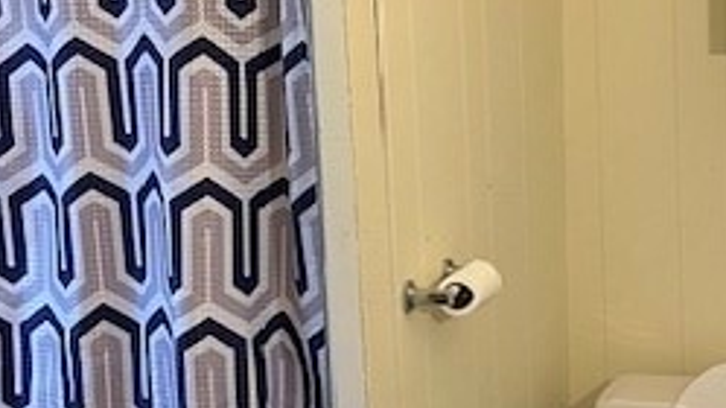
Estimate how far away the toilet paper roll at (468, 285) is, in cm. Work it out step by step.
Edges: (435, 289), (501, 289)
True size ≈ 9.2 cm
Apparent size = 501 - 435 = 66 px
Focal length ≈ 1430 px
Distance from the camera = focal length × true size / apparent size = 1430 × 9.2 / 66 = 199.3 cm
